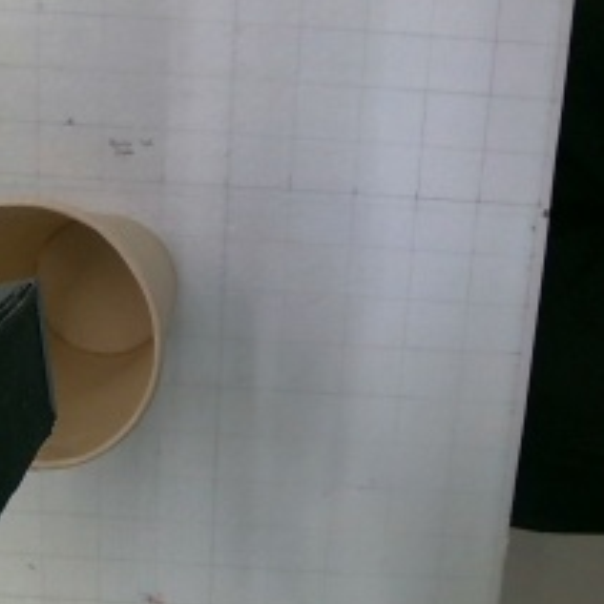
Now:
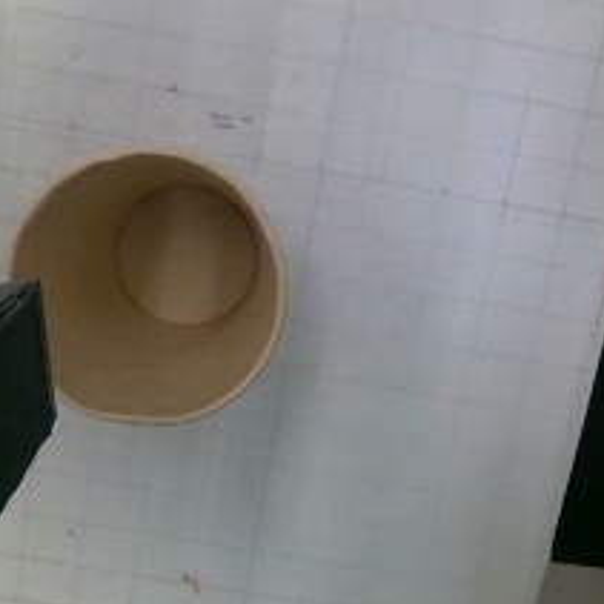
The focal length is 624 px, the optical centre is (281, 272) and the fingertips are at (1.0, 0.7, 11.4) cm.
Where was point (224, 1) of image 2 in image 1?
[108, 28]
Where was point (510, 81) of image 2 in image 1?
[407, 73]
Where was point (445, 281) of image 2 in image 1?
[366, 281]
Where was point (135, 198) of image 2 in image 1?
[43, 236]
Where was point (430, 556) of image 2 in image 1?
[388, 553]
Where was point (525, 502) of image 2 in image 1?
[476, 490]
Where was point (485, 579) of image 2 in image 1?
[446, 570]
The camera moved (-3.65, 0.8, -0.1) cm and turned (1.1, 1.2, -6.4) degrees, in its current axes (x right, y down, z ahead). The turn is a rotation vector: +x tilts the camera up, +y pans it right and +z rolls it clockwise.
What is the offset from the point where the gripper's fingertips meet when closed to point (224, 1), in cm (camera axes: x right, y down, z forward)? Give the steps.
In image 1: (108, 28)
Lens distortion: small
Corrected for the turn = (108, 28) rotated by (-1.1, -1.2, 6.4) degrees = (123, 22)
Disparity in x = 123 - 224 = -101 px
Pixels from centre = 123 - 281 = -158 px
Depth = (focal length * move right - pixels from centre * move ahead) / disparity = (624 * (-3.65) - (-158) * (-0.1)) / (-101) = (-2277.6 - 15.8) / (-101) = -2293.4 / (-101) = 22.7 cm
Right of the camera = (x - centre x) * depth / focal length = (224 - 281) * 22.7 / 624 = -2.1 cm
Down from the camera = (y - centre y) * depth / focal length = (1 - 272) * 22.7 / 624 = -9.9 cm
Offset = (right, down, depth) - fingertips = (-2.1, -9.9, 22.7) - (1.0, 0.7, 11.4) = (-3.1, -10.6, 11.3) cm
Would closing now pinch that exact spot? no
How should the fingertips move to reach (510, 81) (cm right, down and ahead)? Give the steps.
In image 1: (407, 73)
Lens distortion: small
Corrected for the turn = (407, 73) rotated by (-1.1, -1.2, 6.4) degrees = (413, 101)
Disparity in x = 413 - 510 = -97 px
Pixels from centre = 413 - 281 = 132 px
Depth = (focal length * move right - pixels from centre * move ahead) / disparity = (624 * (-3.65) - 132 * (-0.1)) / (-97) = (-2277.6 - (-13.2)) / (-97) = -2264.4 / (-97) = 23.3 cm
Right of the camera = (x - centre x) * depth / focal length = (510 - 281) * 23.3 / 624 = 8.6 cm
Down from the camera = (y - centre y) * depth / focal length = (81 - 272) * 23.3 / 624 = -7.1 cm
Offset = (right, down, depth) - fingertips = (8.6, -7.1, 23.3) - (1.0, 0.7, 11.4) = (7.6, -7.8, 11.9) cm
Would closing now pinch that exact spot? no
